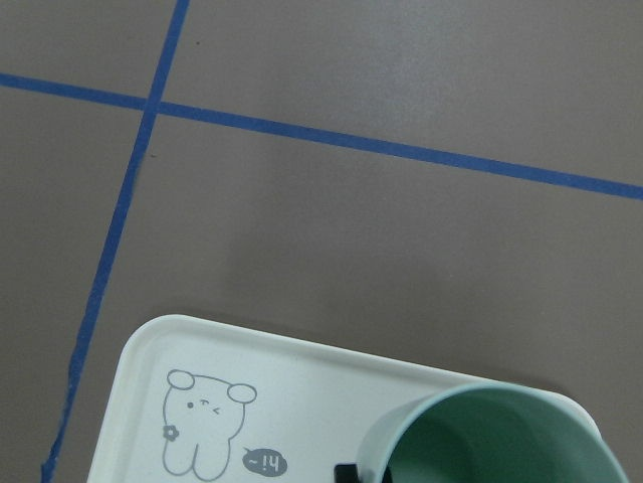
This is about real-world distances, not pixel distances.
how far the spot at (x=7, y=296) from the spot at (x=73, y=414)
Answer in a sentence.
The vector from the spot at (x=7, y=296) to the spot at (x=73, y=414) has a length of 9.6 centimetres.
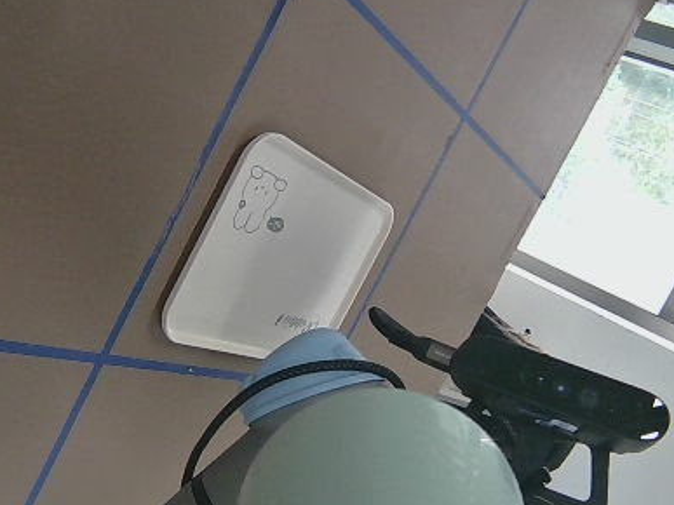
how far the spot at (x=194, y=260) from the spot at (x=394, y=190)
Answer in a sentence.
The vector from the spot at (x=194, y=260) to the spot at (x=394, y=190) has a length of 32.0 centimetres.
